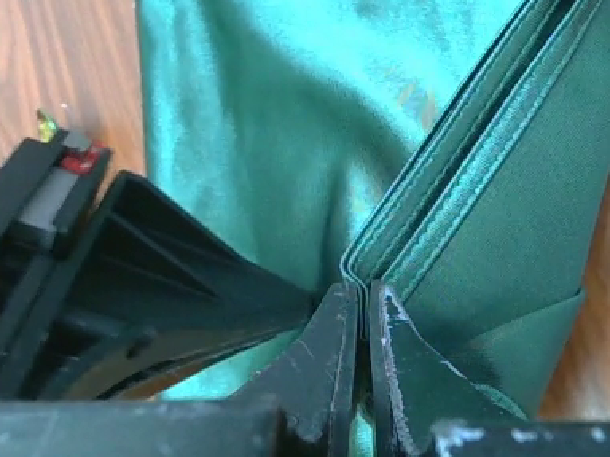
What's the depth to point (x=91, y=129)?
=> The depth is 337 millimetres.
What's the depth to point (x=147, y=195)?
=> The depth is 208 millimetres.
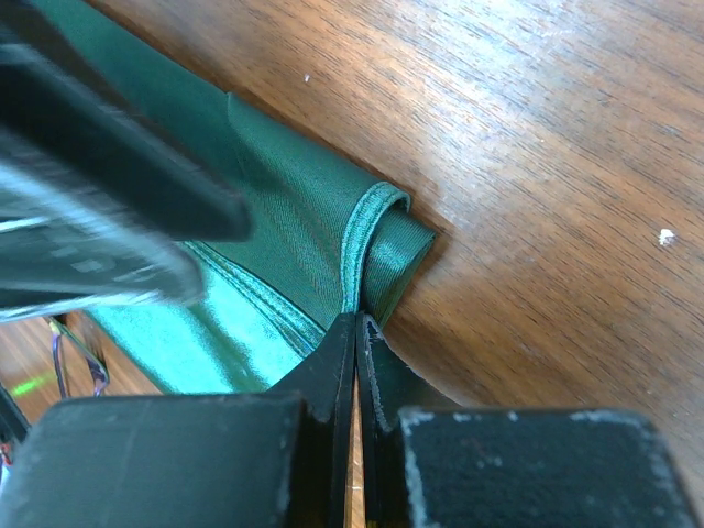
What's the depth to point (x=567, y=63)?
=> The depth is 100 millimetres.
What's the depth to point (x=675, y=418)?
=> The depth is 110 millimetres.
